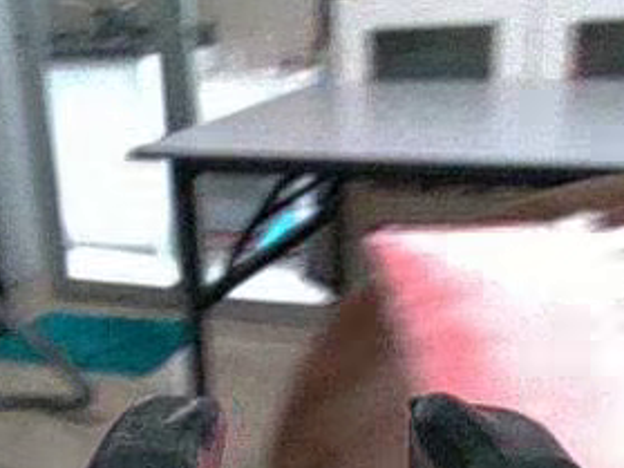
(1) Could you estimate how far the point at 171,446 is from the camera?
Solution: ~78 mm
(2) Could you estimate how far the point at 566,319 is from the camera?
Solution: ~663 mm
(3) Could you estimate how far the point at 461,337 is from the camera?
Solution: ~646 mm
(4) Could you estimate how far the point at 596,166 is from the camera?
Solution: ~971 mm
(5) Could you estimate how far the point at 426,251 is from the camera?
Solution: ~666 mm
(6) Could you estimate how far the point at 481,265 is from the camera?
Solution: ~667 mm
